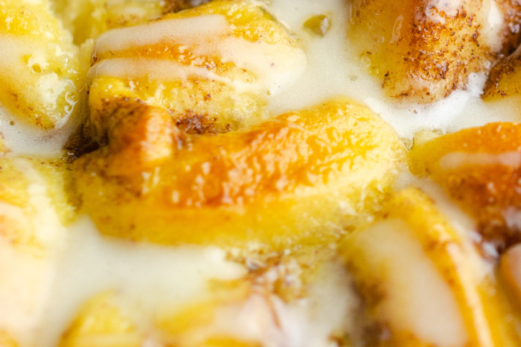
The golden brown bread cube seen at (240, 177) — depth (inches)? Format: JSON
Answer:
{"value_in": 10.8}
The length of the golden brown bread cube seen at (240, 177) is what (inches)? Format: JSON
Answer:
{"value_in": 1.9}
